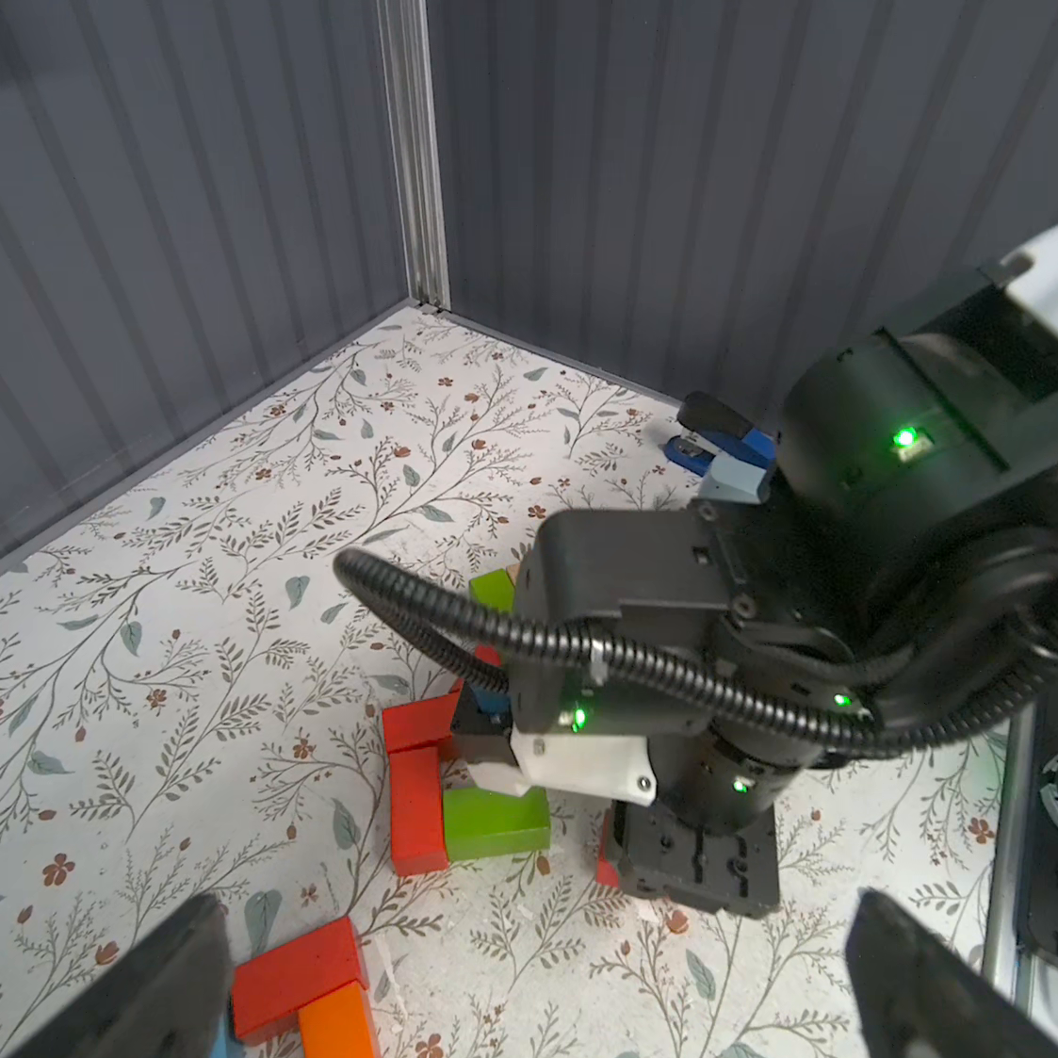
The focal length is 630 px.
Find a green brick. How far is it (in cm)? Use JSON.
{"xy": [488, 821], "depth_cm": 35.8}
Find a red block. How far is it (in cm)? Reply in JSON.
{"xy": [418, 834], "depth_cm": 35.4}
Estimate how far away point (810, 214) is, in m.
0.56
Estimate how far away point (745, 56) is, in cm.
52.0
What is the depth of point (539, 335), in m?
0.81
